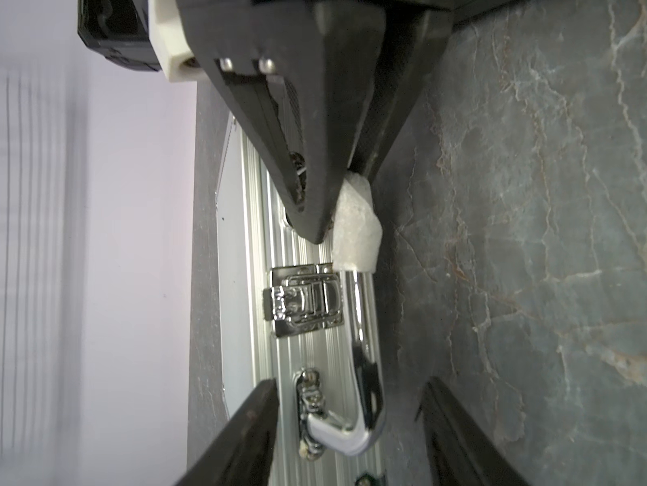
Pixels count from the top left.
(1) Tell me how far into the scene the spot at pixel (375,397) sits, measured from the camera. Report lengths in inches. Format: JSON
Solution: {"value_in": 3.6}
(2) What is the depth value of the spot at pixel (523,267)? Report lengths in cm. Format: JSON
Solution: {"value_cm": 14.0}
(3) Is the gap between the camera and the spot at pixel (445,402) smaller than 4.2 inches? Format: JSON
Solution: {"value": true}
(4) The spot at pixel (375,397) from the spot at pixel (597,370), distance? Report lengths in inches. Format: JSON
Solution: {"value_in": 4.5}
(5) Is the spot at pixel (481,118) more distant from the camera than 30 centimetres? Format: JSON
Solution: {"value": false}
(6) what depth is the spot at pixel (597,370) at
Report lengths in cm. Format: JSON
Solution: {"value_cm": 11.8}
